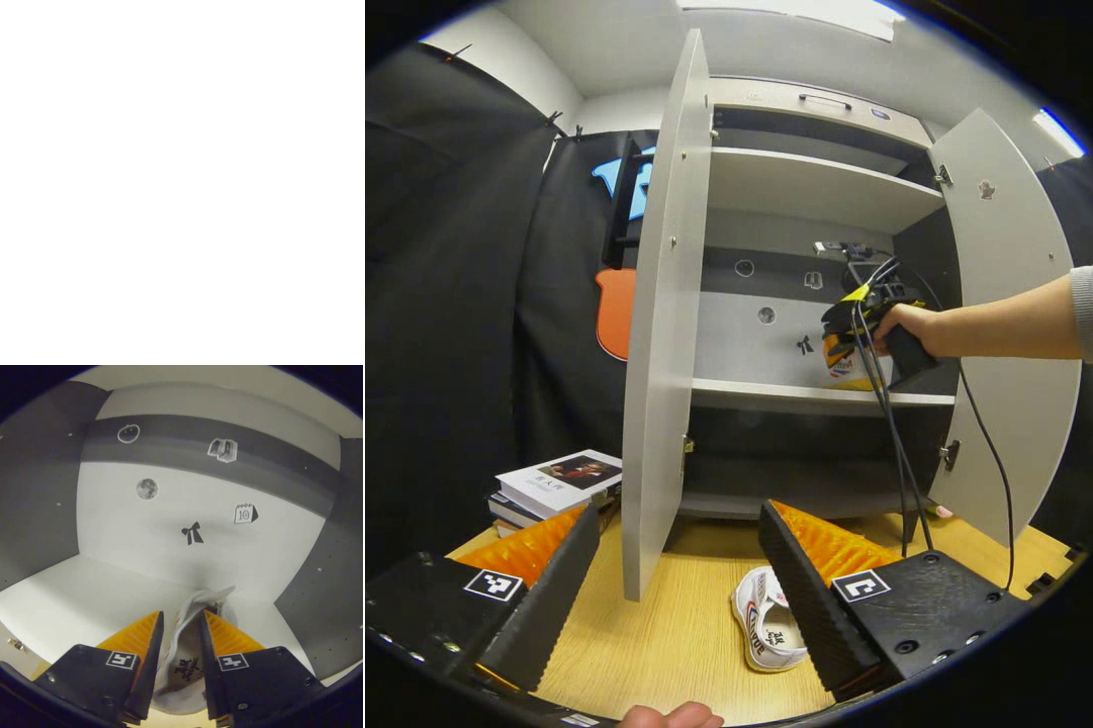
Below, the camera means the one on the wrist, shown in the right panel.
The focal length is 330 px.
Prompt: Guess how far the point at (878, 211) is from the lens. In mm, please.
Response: 608 mm

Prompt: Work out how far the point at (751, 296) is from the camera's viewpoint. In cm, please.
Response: 70.8 cm

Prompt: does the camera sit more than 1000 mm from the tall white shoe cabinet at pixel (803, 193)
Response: no

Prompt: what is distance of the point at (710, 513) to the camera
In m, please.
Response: 0.440 m

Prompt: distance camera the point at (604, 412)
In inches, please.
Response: 31.8 in

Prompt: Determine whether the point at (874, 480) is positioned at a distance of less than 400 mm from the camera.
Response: no

